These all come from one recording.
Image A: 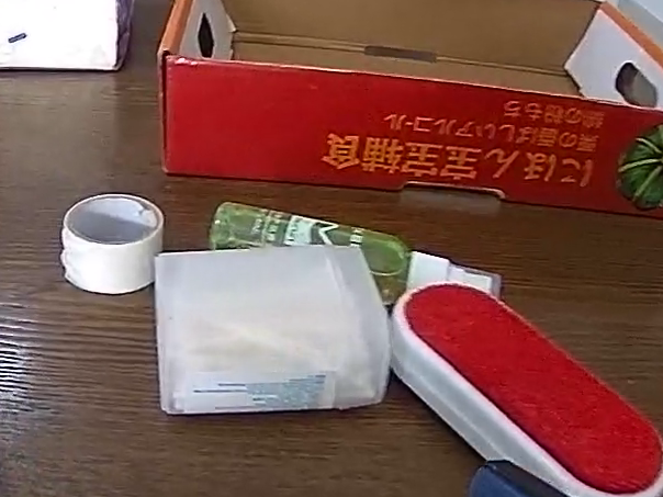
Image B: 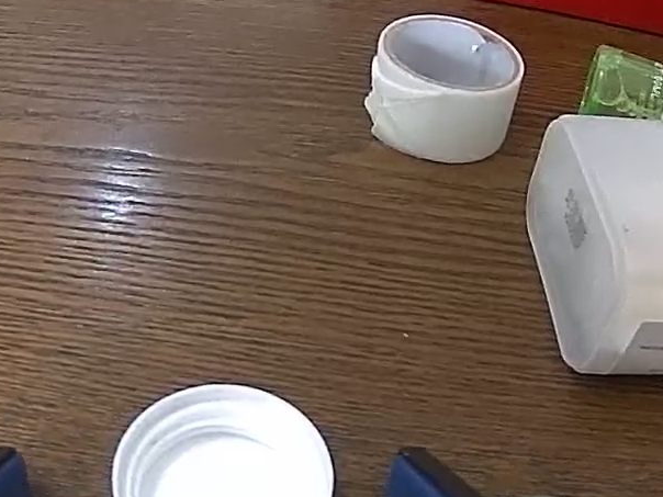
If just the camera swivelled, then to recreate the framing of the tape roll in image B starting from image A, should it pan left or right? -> left
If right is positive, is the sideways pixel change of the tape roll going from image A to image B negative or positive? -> positive
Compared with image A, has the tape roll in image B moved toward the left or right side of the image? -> right
